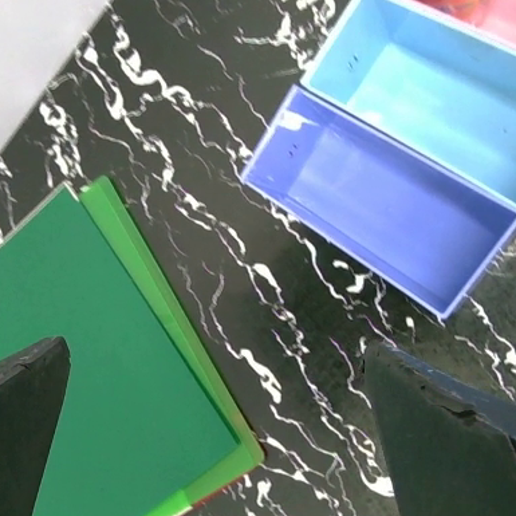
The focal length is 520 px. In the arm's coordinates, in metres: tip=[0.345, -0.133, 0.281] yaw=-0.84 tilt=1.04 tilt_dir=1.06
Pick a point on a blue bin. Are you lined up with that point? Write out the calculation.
Blue bin: pixel (508, 121)
Spot straight below the gripper: (392, 340)
Offset right in the image ≈ 0.081 m
Offset up in the image ≈ 0.152 m
Image right, in the arm's axes = (cos(yaw), sin(yaw)) = (cos(-0.84), sin(-0.84)) = (0.667, -0.745)
Image up, in the arm's axes = (-sin(yaw), cos(yaw)) = (0.745, 0.667)
Move = offset right × image right + offset up × image up = 0.081 × (0.667, -0.745) + 0.152 × (0.745, 0.667) = (0.167, 0.041) m
Target = tip + move = (0.345, -0.133) + (0.167, 0.041) = (0.512, -0.092) m
Length of the move = √(0.167² + 0.041²) = 0.172 m
Lined up (within 0.02 m)? 0.172 ≥ 0.02, so no
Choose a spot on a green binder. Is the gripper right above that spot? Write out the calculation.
Green binder: pixel (145, 446)
Spot straight below the gripper: (392, 340)
Offset right in the image ≈ -0.207 m
Offset up in the image ≈ -0.098 m
Image right, in the arm's axes = (cos(yaw), sin(yaw)) = (cos(-0.84), sin(-0.84)) = (0.667, -0.745)
Image up, in the arm's axes = (-sin(yaw), cos(yaw)) = (0.745, 0.667)
Move = offset right × image right + offset up × image up = -0.207 × (0.667, -0.745) + (-0.098) × (0.745, 0.667) = (-0.211, 0.089) m
Target = tip + move = (0.345, -0.133) + (-0.211, 0.089) = (0.134, -0.044) m
Length of the move = √((-0.211)² + 0.089²) = 0.229 m
Lined up (within 0.02 m)? 0.229 ≥ 0.02, so no
